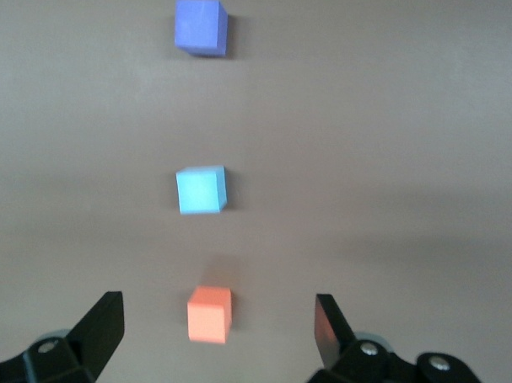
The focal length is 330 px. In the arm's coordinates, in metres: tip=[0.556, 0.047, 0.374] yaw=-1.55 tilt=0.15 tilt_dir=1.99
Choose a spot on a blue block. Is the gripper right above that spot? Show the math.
Blue block: at (200, 17)
Spot straight below the gripper: (267, 179)
Error right in the image ~ -0.085 m
Error up in the image ~ 0.230 m
Image right, in the arm's axes = (cos(yaw), sin(yaw)) = (cos(-1.55), sin(-1.55)) = (0.021, -1.000)
Image up, in the arm's axes = (-sin(yaw), cos(yaw)) = (1.000, 0.021)
Move = error right * image right + error up * image up = -0.085 * (0.021, -1.000) + 0.230 * (1.000, 0.021) = (0.228, 0.090) m
Goal = tip + move = (0.556, 0.047) + (0.228, 0.090) = (0.784, 0.137) m
Distance to move = sqrt(0.228**2 + 0.090**2) = 0.245 m
Lined up (within 0.02 m)? 0.245 >= 0.02, so no
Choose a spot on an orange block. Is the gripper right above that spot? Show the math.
Orange block: at (209, 305)
Spot straight below the gripper: (267, 179)
Error right in the image ~ -0.090 m
Error up in the image ~ -0.202 m
Image right, in the arm's axes = (cos(yaw), sin(yaw)) = (cos(-1.55), sin(-1.55)) = (0.021, -1.000)
Image up, in the arm's axes = (-sin(yaw), cos(yaw)) = (1.000, 0.021)
Move = error right * image right + error up * image up = -0.090 * (0.021, -1.000) + (-0.202) * (1.000, 0.021) = (-0.204, 0.086) m
Goal = tip + move = (0.556, 0.047) + (-0.204, 0.086) = (0.352, 0.133) m
Distance to move = sqrt((-0.204)**2 + 0.086**2) = 0.221 m
Lined up (within 0.02 m)? 0.221 >= 0.02, so no
